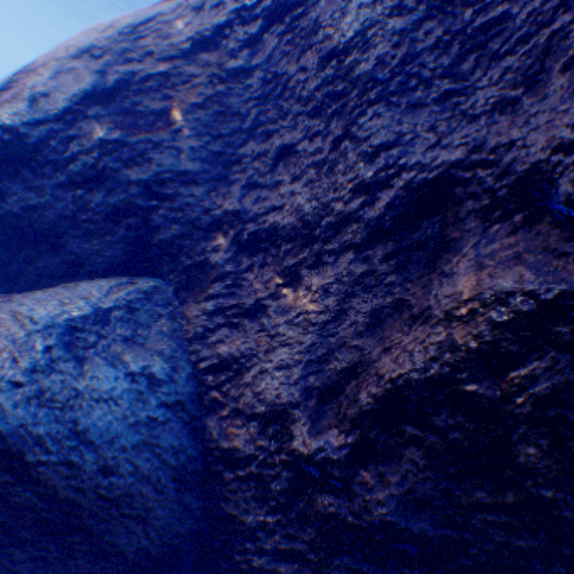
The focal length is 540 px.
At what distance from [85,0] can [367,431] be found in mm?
34963

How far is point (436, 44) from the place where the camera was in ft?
10.6

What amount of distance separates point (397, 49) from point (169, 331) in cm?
235

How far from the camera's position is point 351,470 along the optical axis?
2913mm

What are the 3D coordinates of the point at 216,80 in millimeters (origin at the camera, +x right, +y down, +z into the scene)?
(-502, -1508, 4097)

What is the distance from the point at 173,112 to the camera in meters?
4.09

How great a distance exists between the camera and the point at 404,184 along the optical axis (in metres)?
3.12

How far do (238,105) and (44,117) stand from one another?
1.43 metres

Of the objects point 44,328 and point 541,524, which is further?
point 44,328

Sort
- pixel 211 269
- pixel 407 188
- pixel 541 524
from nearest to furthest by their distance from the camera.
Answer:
pixel 541 524 < pixel 407 188 < pixel 211 269

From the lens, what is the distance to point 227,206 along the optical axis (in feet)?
13.0

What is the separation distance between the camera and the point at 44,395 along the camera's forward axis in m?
3.25

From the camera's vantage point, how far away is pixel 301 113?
150 inches

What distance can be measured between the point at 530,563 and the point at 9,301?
365 centimetres

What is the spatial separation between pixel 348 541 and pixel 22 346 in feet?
7.47

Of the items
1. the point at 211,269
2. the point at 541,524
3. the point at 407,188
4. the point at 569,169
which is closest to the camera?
the point at 569,169

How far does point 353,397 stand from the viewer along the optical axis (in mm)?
3028

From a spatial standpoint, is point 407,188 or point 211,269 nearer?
point 407,188

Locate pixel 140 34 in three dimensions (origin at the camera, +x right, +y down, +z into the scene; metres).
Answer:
(-1.11, -1.93, 4.34)

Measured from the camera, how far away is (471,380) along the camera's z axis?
256 cm

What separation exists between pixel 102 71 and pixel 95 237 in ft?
4.00

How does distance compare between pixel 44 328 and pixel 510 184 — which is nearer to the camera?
pixel 510 184

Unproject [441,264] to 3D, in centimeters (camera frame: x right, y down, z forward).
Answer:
(86, -12, 296)
